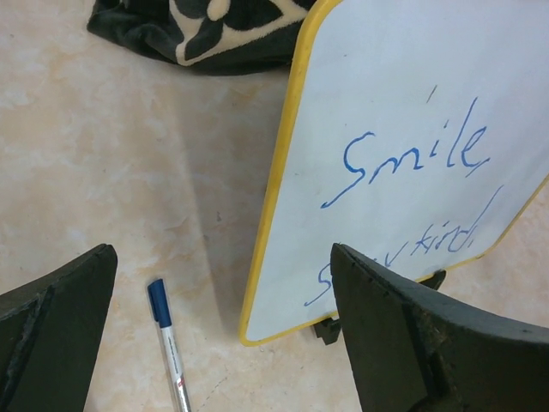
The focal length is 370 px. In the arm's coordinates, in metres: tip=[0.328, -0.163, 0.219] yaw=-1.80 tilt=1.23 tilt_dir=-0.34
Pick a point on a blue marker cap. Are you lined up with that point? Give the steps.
Blue marker cap: at (156, 287)
Going straight down, the gripper lands at: (153, 300)
Error right in the image ≈ 0.002 m
Error up in the image ≈ 0.010 m
Image right, in the arm's axes = (cos(yaw), sin(yaw)) = (cos(-1.80), sin(-1.80)) = (-0.227, -0.974)
Image up, in the arm's axes = (-sin(yaw), cos(yaw)) = (0.974, -0.227)
Move = error right × image right + error up × image up = 0.002 × (-0.227, -0.974) + 0.010 × (0.974, -0.227) = (0.009, -0.004) m
Target = tip + move = (0.328, -0.163) + (0.009, -0.004) = (0.337, -0.167) m
Length of the move = √(0.009² + (-0.004)²) = 0.010 m
Lined up (within 0.02 m)? 0.010 < 0.02, so yes
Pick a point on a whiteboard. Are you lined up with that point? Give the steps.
Whiteboard: at (429, 128)
Going straight down, the gripper lands at: (153, 300)
Error right in the image ≈ 0.148 m
Error up in the image ≈ 0.098 m
Image right, in the arm's axes = (cos(yaw), sin(yaw)) = (cos(-1.80), sin(-1.80)) = (-0.227, -0.974)
Image up, in the arm's axes = (-sin(yaw), cos(yaw)) = (0.974, -0.227)
Move = error right × image right + error up × image up = 0.148 × (-0.227, -0.974) + 0.098 × (0.974, -0.227) = (0.062, -0.166) m
Target = tip + move = (0.328, -0.163) + (0.062, -0.166) = (0.390, -0.329) m
Length of the move = √(0.062² + (-0.166)²) = 0.177 m
Lined up (within 0.02 m)? 0.177 ≥ 0.02, so no
